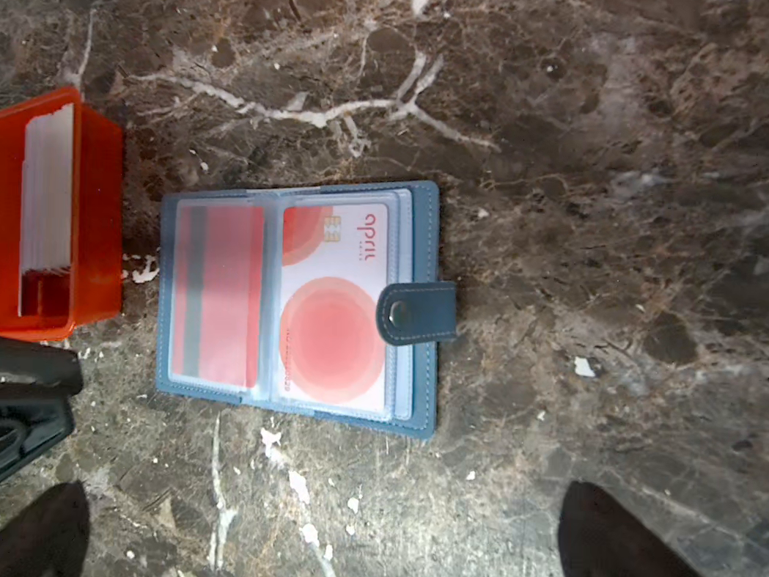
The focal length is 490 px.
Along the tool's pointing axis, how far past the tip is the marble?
145 mm more.
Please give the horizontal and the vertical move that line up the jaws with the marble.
It needs 131 mm right and 74 mm up.
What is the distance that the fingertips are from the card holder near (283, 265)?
My estimate: 155 mm.
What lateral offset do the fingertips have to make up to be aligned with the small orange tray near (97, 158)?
126 mm left, roughly.
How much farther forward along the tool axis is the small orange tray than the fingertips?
216 mm or so.
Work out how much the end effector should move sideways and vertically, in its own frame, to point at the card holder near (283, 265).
Go 15 mm left and 38 mm down.
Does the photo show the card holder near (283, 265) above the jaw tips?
Yes.
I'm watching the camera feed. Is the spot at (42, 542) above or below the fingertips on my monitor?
The spot at (42, 542) appears below the fingertips in the picture.
